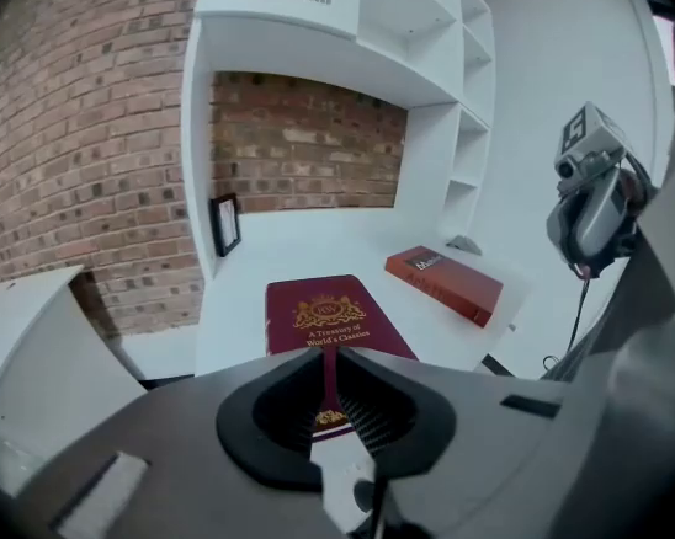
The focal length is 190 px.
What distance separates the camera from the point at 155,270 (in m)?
0.50

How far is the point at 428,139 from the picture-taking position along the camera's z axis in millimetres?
554

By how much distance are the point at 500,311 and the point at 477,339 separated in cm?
13.7

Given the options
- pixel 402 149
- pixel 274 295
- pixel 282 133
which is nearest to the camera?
pixel 274 295

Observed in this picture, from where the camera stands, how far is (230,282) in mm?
354

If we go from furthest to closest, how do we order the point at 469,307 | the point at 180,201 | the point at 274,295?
the point at 180,201 → the point at 469,307 → the point at 274,295

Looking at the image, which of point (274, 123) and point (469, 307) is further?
point (274, 123)

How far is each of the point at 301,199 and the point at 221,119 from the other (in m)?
0.38

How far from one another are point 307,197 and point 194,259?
473 mm

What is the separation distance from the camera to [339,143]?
0.61 meters

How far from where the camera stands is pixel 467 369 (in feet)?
0.75

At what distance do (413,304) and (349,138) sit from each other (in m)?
0.64

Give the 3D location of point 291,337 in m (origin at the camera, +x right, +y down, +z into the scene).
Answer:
(-0.053, 0.080, 0.208)

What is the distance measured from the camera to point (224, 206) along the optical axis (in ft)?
1.36

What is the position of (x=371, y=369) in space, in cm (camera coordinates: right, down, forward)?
(1.6, 4.7, 8.2)

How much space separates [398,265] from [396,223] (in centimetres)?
44.5

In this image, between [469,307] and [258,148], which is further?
[258,148]

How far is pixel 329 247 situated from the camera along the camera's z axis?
0.55 meters

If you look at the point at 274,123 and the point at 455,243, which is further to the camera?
the point at 455,243

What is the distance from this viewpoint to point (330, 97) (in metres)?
0.51

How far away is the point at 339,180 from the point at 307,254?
37.8 cm

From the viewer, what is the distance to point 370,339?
8.59 inches

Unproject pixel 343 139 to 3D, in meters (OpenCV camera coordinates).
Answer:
(0.025, -0.491, 0.613)
